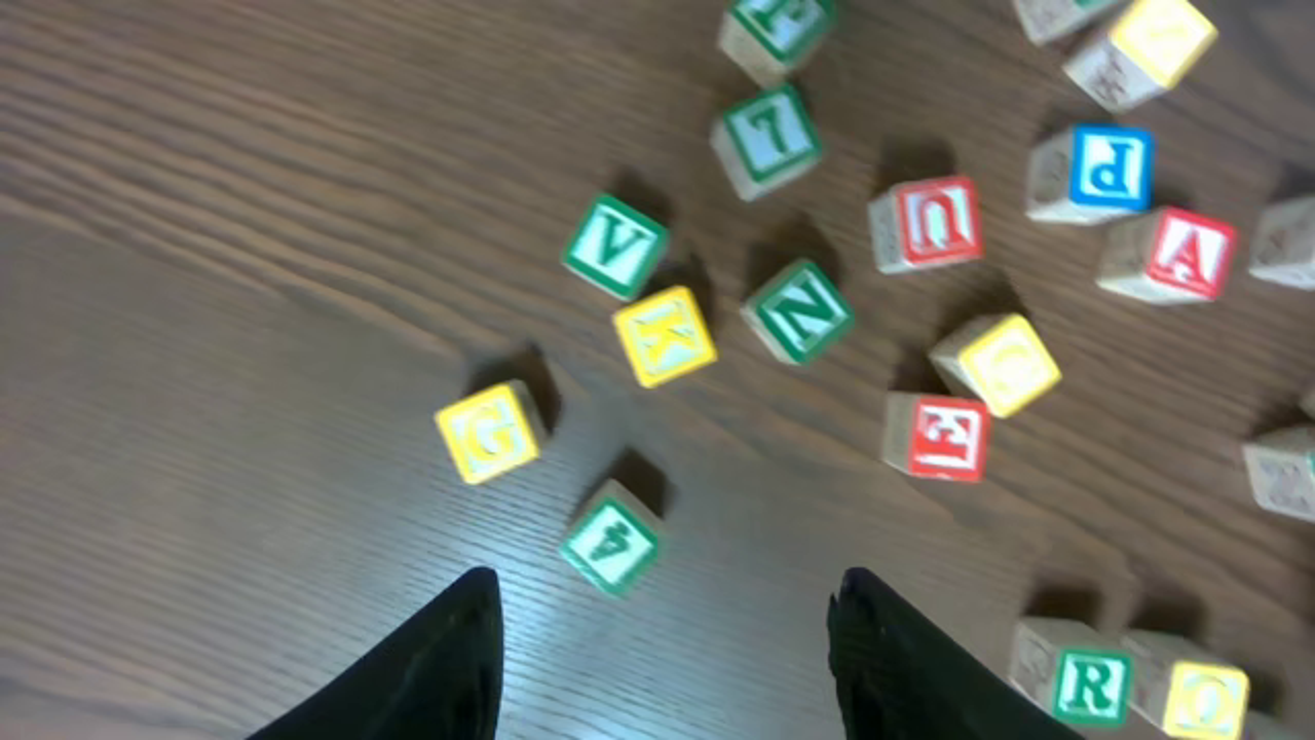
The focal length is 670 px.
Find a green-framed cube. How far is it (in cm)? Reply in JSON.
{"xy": [613, 253], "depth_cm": 24.9}
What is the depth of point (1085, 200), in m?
0.252
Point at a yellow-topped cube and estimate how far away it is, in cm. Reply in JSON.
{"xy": [660, 325], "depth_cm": 25.0}
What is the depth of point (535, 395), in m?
0.280
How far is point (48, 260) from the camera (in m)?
0.274
